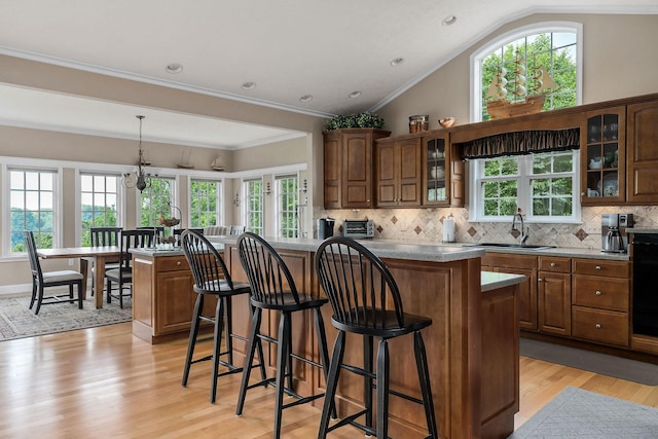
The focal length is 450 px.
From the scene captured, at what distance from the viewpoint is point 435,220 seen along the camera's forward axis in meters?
5.72

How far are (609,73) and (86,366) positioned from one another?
5.42 meters

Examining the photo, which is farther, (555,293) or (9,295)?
(9,295)

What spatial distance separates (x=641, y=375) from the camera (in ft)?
11.5

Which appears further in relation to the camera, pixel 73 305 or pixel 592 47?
pixel 73 305

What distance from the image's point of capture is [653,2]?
402cm

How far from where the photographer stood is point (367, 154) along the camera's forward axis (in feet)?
20.0

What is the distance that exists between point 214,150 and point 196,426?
754 cm

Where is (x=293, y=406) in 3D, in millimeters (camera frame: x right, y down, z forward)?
(-215, 1137, 2738)

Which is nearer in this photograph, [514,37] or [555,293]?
[555,293]

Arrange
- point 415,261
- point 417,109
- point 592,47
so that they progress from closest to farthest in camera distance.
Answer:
point 415,261 < point 592,47 < point 417,109

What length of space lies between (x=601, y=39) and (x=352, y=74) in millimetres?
2639

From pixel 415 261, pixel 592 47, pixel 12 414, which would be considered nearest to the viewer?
pixel 415 261

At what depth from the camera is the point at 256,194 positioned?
30.1 feet

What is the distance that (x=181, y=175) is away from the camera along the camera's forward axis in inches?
351

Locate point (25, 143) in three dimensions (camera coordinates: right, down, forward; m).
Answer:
(-4.81, -1.20, 7.14)

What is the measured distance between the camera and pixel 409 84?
19.9ft

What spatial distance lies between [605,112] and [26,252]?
8.09 metres

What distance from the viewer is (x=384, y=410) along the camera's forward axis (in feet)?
6.48

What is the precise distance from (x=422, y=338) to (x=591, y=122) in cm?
315

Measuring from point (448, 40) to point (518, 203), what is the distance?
6.70 ft

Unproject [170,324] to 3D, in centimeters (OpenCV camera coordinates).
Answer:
(-155, 102, 439)

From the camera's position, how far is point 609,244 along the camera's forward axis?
3959 millimetres
